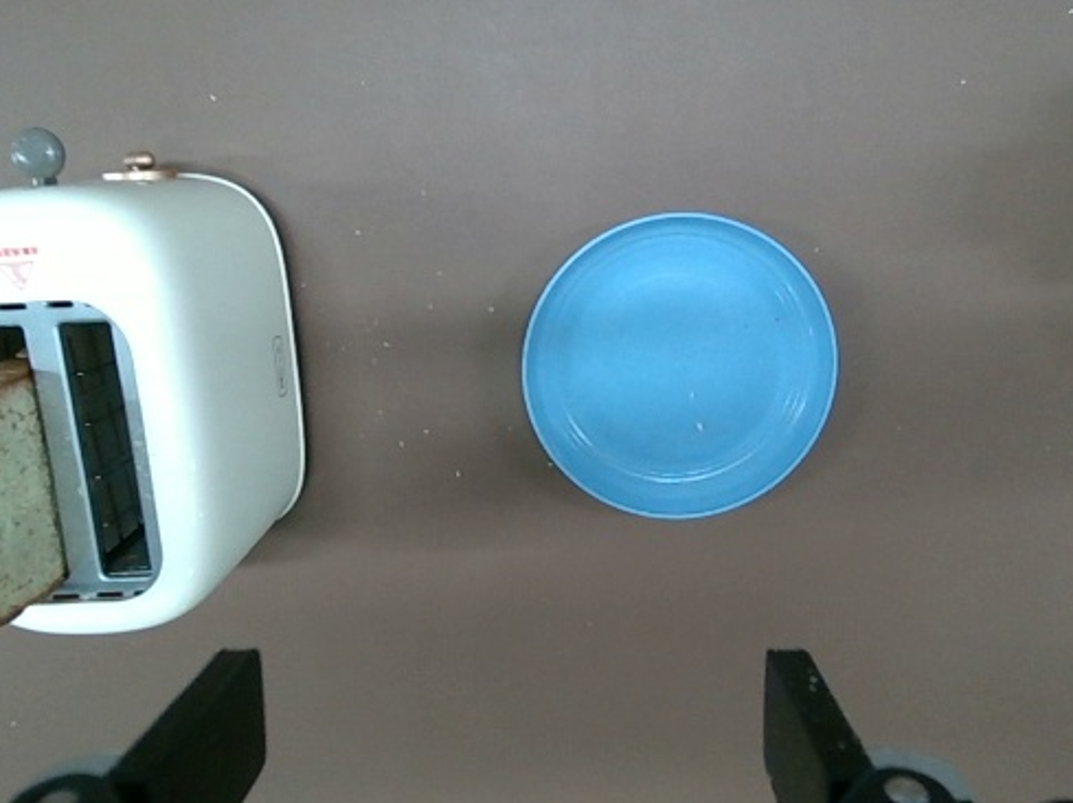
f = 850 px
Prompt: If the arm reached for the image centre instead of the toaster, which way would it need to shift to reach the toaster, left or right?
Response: left

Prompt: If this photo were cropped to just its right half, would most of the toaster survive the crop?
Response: no

